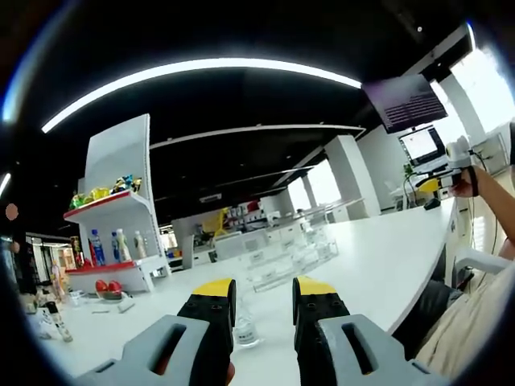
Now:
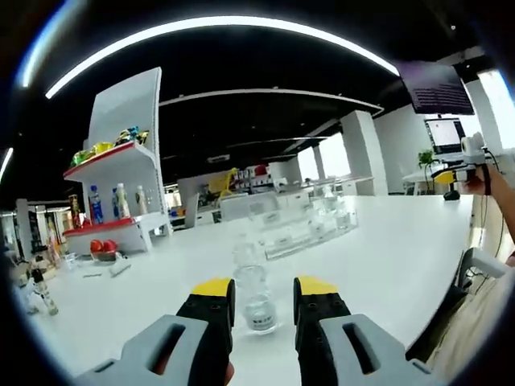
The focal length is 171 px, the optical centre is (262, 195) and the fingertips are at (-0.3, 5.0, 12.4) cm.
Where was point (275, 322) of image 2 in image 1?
[257, 337]
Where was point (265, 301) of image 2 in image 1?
[248, 322]
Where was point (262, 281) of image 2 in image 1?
[247, 310]
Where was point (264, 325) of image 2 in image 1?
[247, 339]
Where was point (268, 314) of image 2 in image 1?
[249, 330]
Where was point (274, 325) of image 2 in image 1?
[257, 340]
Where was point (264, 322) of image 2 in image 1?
[247, 337]
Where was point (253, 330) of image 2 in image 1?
[239, 344]
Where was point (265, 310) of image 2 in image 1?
[247, 329]
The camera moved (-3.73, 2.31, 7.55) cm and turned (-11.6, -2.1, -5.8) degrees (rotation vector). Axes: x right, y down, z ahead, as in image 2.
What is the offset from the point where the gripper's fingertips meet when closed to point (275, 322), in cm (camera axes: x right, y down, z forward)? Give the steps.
Match in image 1: (257, 337)
Lens distortion: too large to triangulate
Depth by eye ≈ 17.2 cm
Right of the camera ≈ 1.6 cm
Down from the camera ≈ 16.0 cm
From the fingertips = (right, down, depth) - fingertips = (1.6, 16.0, 17.2) - (-0.3, 5.0, 12.4) = (1.9, 11.0, 4.8) cm
If I closed now, would that point be between the fingertips? no
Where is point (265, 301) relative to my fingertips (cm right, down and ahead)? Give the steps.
Match in image 1: (248, 322)
Lens distortion: too large to triangulate
Depth by eye ≈ 17.2 cm
Right of the camera ≈ 0.3 cm
Down from the camera ≈ 12.3 cm
From the fingertips = (right, down, depth) - fingertips = (0.3, 12.3, 17.2) - (-0.3, 5.0, 12.4) = (0.6, 7.3, 4.8) cm
If I closed now, would that point be between the fingertips? no
